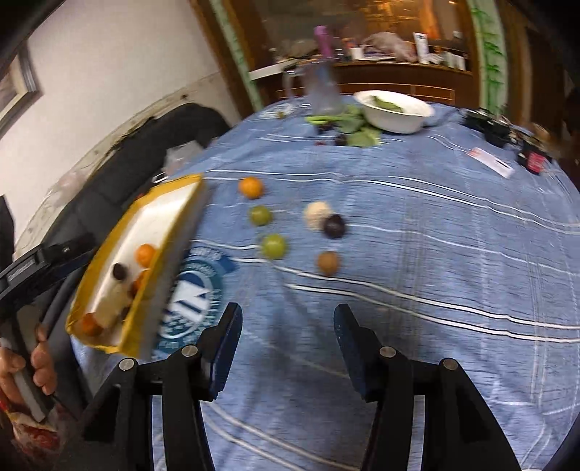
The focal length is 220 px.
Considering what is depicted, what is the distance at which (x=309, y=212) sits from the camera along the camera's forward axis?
0.228 m

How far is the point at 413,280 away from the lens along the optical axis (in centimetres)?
16.9

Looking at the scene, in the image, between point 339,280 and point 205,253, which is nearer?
point 339,280

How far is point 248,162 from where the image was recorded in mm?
381

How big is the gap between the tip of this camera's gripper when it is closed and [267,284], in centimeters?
8.2

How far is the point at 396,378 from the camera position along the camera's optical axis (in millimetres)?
60

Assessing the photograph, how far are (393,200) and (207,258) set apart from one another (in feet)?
0.757

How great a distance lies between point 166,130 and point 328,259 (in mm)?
1262

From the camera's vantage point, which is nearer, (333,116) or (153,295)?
(153,295)

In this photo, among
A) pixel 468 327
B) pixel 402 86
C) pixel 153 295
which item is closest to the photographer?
pixel 468 327

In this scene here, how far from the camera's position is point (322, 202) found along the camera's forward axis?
8.91 inches

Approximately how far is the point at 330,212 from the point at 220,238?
140 millimetres

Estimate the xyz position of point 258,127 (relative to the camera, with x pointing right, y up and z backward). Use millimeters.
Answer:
(-73, 319, -514)

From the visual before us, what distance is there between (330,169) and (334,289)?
19.1 centimetres

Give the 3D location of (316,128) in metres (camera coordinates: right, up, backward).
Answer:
(0.063, 0.257, -0.418)

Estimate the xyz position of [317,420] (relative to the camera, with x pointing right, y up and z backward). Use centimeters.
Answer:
(2.2, -12.0, -12.2)

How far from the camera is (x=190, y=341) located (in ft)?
0.623

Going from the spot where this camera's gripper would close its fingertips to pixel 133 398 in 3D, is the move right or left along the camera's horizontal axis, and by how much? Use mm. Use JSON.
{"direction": "left", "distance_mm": 50}

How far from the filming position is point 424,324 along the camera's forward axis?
14.3cm

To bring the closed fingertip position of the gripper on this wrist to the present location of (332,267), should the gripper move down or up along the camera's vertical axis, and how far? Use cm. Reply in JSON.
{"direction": "up", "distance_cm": 2.1}

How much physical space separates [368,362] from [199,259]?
23.5 cm

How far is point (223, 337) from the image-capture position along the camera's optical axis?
8.4cm

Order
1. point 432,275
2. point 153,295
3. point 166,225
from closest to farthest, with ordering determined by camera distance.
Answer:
1. point 432,275
2. point 153,295
3. point 166,225

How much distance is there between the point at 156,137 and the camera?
0.952 m

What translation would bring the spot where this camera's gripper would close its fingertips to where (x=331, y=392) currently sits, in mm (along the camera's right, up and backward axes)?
(31, -65, -4)

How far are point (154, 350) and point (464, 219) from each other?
37.0cm

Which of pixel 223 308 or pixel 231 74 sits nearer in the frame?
pixel 223 308
